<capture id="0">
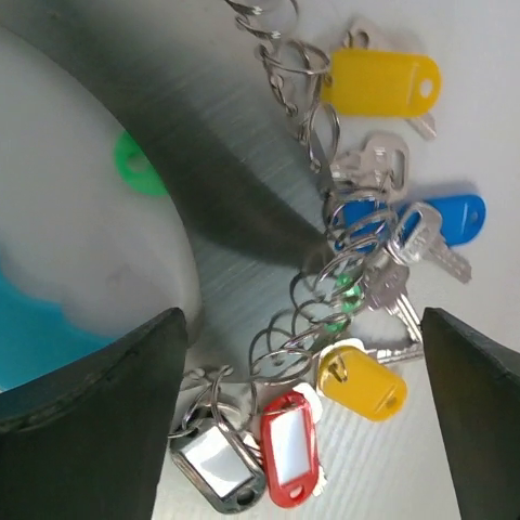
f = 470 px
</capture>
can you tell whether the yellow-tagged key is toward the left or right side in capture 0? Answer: right
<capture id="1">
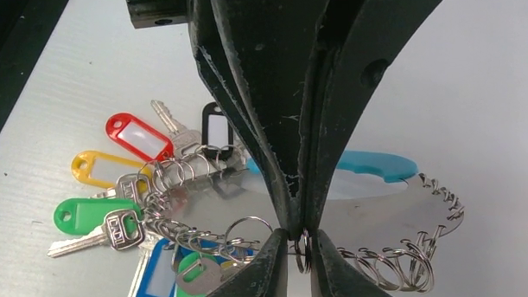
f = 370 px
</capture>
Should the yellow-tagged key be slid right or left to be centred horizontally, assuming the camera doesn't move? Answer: right
